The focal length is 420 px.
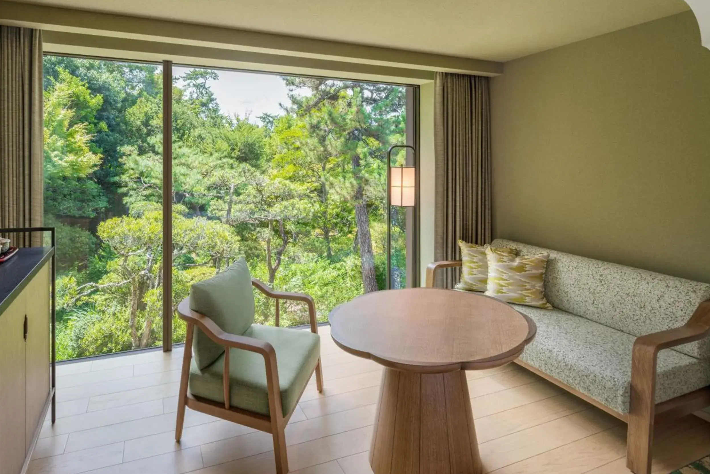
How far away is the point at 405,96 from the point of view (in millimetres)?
4181

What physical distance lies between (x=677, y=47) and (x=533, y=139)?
45.7 inches

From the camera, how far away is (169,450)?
2103mm

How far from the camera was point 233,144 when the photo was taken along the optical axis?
3629 mm

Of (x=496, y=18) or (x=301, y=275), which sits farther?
(x=301, y=275)

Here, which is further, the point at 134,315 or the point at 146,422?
the point at 134,315

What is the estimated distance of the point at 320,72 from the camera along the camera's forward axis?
3517 mm

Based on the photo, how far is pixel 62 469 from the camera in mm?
1928

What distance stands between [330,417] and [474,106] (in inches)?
120

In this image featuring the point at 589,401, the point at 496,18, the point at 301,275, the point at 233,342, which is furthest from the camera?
the point at 301,275

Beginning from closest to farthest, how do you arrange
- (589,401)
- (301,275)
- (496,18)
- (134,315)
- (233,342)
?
(233,342)
(589,401)
(496,18)
(134,315)
(301,275)

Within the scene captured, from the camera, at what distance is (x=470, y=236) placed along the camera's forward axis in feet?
13.4

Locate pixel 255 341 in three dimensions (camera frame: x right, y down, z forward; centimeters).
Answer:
(-45, 47, 188)

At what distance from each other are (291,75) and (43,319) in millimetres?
2655

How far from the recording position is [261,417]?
1.92m

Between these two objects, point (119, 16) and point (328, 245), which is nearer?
point (119, 16)

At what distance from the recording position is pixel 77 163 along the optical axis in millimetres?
2963

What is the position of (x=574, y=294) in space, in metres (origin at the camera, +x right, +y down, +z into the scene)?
(1.57, 0.41, 3.10)

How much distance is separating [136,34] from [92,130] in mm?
821

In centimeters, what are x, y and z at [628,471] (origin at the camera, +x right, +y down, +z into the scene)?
(129, 111, 207)

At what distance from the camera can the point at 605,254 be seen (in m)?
3.24

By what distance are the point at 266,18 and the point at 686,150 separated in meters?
2.80

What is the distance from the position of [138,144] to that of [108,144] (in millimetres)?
205
